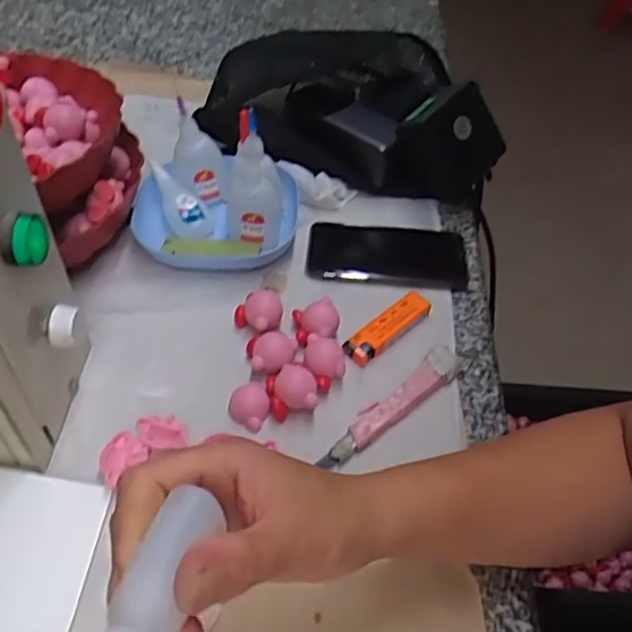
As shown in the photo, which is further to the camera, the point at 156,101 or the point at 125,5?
the point at 125,5

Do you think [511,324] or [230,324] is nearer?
[230,324]

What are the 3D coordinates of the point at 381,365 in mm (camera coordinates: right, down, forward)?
(49, 37, 467)

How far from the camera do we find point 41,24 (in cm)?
83.8

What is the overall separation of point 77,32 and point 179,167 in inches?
15.83

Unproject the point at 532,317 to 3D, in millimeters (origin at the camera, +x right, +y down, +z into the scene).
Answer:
(446, 3, 1280)

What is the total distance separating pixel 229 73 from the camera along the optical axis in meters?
0.63

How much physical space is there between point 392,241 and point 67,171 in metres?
0.27

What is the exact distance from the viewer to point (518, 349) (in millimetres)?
1290

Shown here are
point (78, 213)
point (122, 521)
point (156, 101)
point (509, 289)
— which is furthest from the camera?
point (509, 289)

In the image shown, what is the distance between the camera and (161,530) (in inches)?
8.69

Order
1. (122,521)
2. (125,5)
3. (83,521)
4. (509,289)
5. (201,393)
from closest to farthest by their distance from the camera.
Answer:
(122,521) < (83,521) < (201,393) < (125,5) < (509,289)

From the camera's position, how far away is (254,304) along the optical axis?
1.594ft

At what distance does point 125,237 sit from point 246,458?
1.098ft

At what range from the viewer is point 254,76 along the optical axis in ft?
2.12

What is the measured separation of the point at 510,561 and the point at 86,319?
345 millimetres

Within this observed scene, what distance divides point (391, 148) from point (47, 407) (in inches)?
14.06

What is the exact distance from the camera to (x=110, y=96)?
53.7 cm

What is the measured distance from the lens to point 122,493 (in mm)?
239

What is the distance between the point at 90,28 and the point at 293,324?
23.26 inches

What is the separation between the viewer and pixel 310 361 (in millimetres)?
460

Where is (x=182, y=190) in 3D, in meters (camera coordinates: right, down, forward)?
(-0.117, -0.111, 0.567)

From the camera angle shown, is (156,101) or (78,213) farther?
(156,101)
